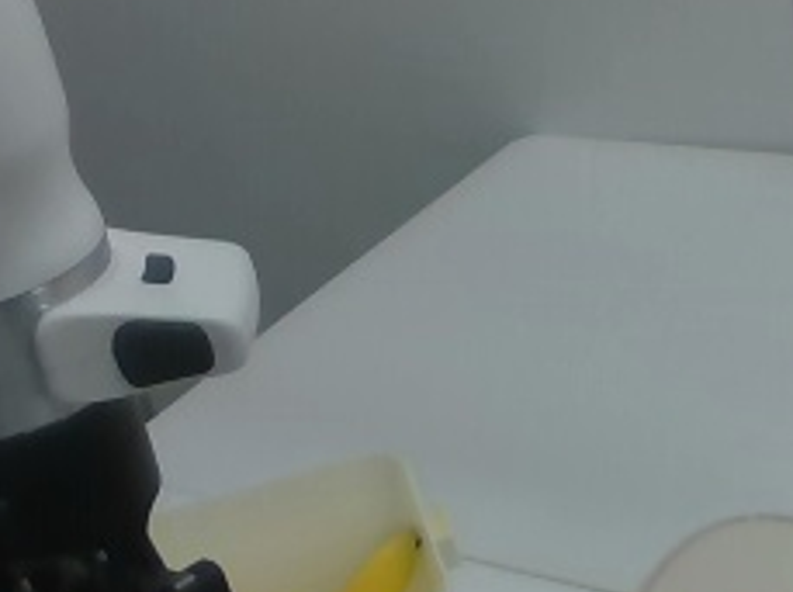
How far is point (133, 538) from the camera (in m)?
0.743
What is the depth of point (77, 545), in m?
0.731
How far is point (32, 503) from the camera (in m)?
0.719
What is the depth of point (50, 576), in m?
0.774
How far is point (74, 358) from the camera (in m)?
0.690
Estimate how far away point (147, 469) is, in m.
0.747
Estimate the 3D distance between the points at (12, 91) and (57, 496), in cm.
14.1
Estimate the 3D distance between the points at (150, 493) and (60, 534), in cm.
3.9
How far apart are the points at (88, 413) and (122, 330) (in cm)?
4.8
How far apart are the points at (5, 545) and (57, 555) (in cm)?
1.8
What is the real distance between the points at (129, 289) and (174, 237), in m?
0.047
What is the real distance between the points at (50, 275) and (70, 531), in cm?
9.4
